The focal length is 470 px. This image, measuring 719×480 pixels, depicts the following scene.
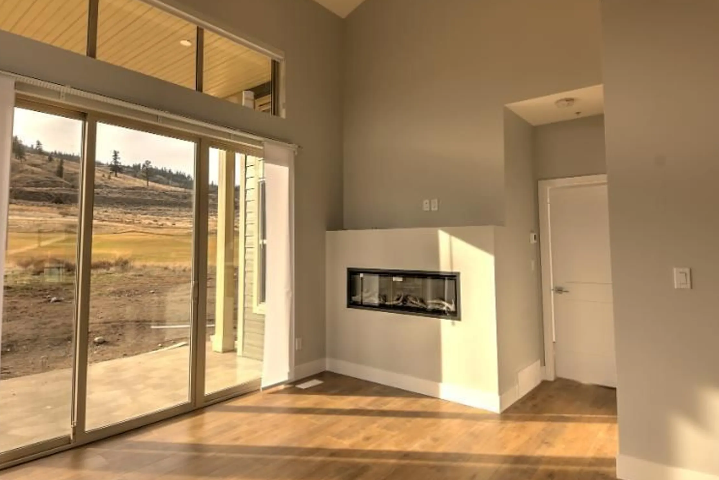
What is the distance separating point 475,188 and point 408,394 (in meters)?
2.09

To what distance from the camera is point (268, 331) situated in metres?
4.71

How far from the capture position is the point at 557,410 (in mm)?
4154

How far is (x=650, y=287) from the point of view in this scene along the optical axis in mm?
2816

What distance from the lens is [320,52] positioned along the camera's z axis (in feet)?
17.8

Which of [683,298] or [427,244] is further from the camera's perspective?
[427,244]

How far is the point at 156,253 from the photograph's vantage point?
385 centimetres

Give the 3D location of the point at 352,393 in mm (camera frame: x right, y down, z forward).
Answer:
(-72, 1457, 4598)

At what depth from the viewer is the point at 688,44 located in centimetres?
268

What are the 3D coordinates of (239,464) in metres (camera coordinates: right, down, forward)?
(-0.79, 1.46, 3.17)

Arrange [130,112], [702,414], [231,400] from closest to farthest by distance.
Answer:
1. [702,414]
2. [130,112]
3. [231,400]

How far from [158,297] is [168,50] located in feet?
6.93

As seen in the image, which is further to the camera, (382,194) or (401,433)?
(382,194)

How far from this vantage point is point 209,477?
2996 mm

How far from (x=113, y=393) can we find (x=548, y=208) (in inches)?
174

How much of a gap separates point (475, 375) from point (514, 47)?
3.03m

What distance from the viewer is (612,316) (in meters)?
4.36

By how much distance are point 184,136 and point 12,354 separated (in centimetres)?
205

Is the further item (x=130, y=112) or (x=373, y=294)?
(x=373, y=294)

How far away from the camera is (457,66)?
185 inches

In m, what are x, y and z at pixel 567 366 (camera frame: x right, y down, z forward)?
(2.18, 1.32, 5.04)

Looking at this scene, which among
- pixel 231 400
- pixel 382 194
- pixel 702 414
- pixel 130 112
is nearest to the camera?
pixel 702 414

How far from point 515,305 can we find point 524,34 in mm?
2525
